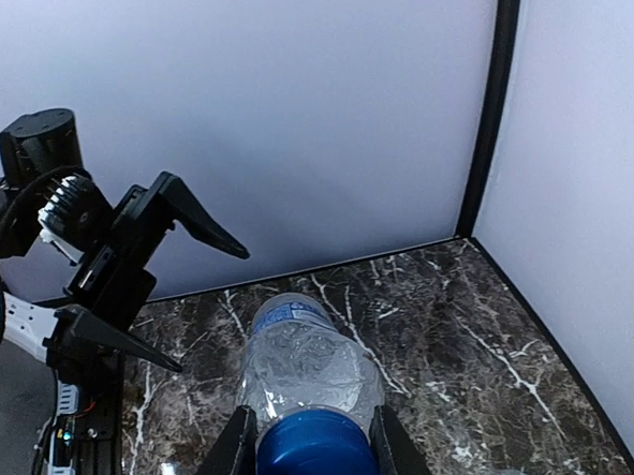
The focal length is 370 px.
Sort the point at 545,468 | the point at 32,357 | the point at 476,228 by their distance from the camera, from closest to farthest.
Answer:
the point at 545,468, the point at 32,357, the point at 476,228

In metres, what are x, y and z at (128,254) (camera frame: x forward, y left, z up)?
(0.240, 0.135, -0.012)

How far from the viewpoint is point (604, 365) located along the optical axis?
0.440m

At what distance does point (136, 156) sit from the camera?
0.499 metres

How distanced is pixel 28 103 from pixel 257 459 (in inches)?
22.17

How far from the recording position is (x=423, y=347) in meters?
0.550

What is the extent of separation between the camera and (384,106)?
1.874 ft

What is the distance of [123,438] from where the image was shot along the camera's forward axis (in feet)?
1.394

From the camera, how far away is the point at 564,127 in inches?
18.47

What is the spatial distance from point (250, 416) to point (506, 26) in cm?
67.5

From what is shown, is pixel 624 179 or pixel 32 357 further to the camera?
pixel 32 357

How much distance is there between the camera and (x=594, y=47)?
36.8cm

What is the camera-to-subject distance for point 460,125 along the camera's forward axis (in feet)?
2.082

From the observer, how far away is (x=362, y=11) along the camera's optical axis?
1.515 feet

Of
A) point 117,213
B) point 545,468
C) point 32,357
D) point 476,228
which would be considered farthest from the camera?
point 476,228

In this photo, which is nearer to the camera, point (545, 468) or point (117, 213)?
point (117, 213)

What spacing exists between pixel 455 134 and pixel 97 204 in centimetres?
62.7

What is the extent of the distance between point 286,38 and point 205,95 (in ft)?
0.464

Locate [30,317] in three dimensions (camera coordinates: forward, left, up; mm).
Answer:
(376, 379, -107)

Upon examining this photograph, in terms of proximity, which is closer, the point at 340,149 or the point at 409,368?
the point at 409,368

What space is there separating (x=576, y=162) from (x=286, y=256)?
0.542 m

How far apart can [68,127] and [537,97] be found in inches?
25.42

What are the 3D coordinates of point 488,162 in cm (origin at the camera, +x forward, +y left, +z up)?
(67.0, -34.3, 15.0)
